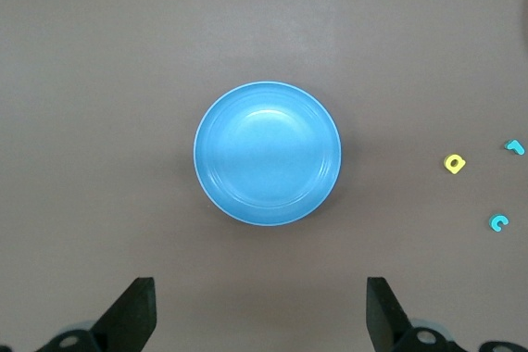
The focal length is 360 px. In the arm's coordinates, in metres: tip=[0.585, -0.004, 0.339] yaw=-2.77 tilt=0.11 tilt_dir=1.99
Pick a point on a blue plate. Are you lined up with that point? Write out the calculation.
Blue plate: at (268, 147)
Spot straight below the gripper: (275, 146)
Gap right in the picture ≈ -0.010 m
Gap up in the picture ≈ -0.001 m
Picture right, in the arm's axes = (cos(yaw), sin(yaw)) = (cos(-2.77), sin(-2.77)) = (-0.932, -0.363)
Picture up, in the arm's axes = (-sin(yaw), cos(yaw)) = (0.363, -0.932)
Move = gap right × picture right + gap up × picture up = -0.010 × (-0.932, -0.363) + (-0.001) × (0.363, -0.932) = (0.009, 0.005) m
Goal = tip + move = (0.585, -0.004) + (0.009, 0.005) = (0.594, 0.001) m
Length of the move = √(0.009² + 0.005²) = 0.010 m
Lined up (within 0.02 m)? 0.010 < 0.02, so yes
